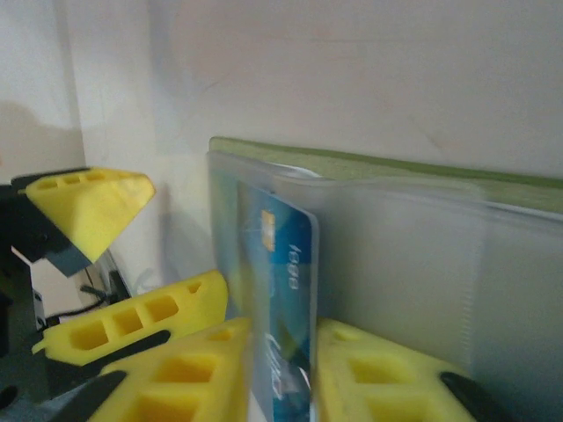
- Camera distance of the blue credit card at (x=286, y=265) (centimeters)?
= 9.0
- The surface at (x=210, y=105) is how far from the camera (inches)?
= 6.0
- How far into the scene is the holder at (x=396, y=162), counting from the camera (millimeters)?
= 78
